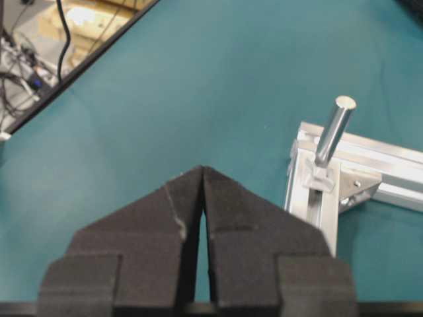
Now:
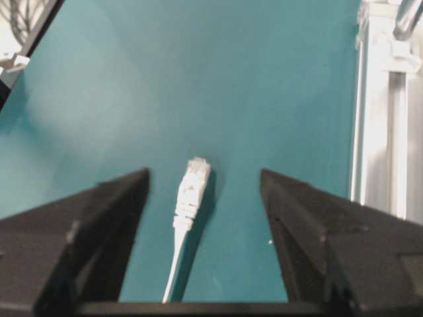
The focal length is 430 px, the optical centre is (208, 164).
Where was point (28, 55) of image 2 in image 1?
[11, 133]
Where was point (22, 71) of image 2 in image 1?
[4, 143]
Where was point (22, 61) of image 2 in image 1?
[5, 136]
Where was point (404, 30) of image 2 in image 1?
[322, 159]
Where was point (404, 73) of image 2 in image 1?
[321, 191]
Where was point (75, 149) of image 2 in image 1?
[33, 213]
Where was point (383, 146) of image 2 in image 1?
hidden
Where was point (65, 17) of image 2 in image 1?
[53, 111]
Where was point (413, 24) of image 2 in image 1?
[328, 157]
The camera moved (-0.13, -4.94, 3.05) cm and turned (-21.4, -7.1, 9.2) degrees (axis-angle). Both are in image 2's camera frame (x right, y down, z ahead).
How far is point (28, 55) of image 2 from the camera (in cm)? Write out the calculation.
Same point in image 1: (11, 133)
Lens distortion: small
Corrected for the turn = (11, 133) rotated by (21.4, 7.1, -9.2) degrees = (43, -4)
Disparity in y = -4 − 55 = -59 px
Pixels from centre = -4 − 164 = -168 px
Depth = (focal length × move down − pixels from centre × move ahead) ÷ disparity = (430 × (-4.94) − (-168) × 3.05) ÷ (-59) = (-2124.2 − (-512.4)) ÷ (-59) = -1611.8 ÷ (-59) = 27.3 cm
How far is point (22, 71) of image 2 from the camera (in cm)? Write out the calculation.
Same point in image 1: (4, 143)
Lens distortion: small
Corrected for the turn = (4, 143) rotated by (21.4, 7.1, -9.2) degrees = (40, 8)
Disparity in y = 8 − 71 = -63 px
Pixels from centre = 8 − 164 = -156 px
Depth = (focal length × move down − pixels from centre × move ahead) ÷ disparity = (430 × (-4.94) − (-156) × 3.05) ÷ (-63) = (-2124.2 − (-475.8)) ÷ (-63) = -1648.4 ÷ (-63) = 26.2 cm
